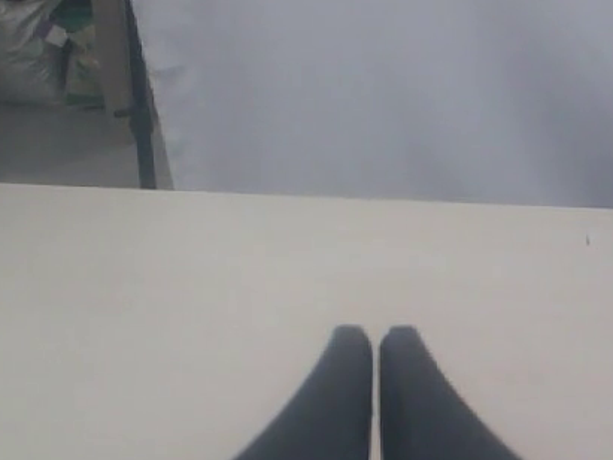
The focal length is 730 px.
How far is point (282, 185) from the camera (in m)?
1.039
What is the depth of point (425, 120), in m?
0.975
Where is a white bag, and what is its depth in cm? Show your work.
Pixel: (24, 64)
Edge pixels: (11, 102), (13, 1)
Span in pixels = sqrt((13 - 11)**2 + (102 - 1)**2) = 101 px
Physical span ~ 41.6 cm
Distance from the camera = focal length * physical span / span in pixels = 730 * 41.6 / 101 = 300.7 cm
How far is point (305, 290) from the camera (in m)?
0.580
